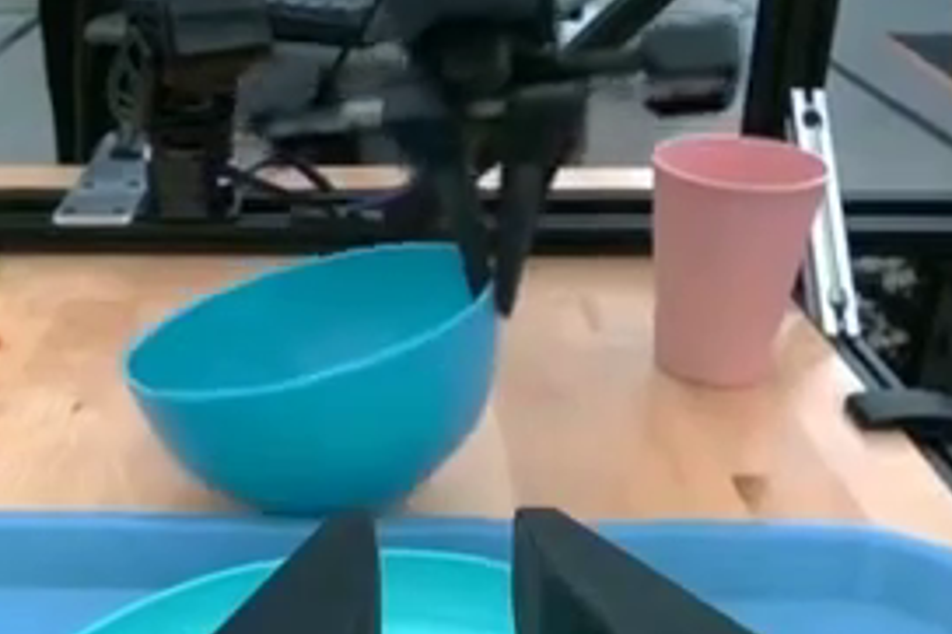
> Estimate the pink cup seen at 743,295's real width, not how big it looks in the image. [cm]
6.4 centimetres
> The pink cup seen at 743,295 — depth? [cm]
51.5 centimetres
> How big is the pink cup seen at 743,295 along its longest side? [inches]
4.6 inches
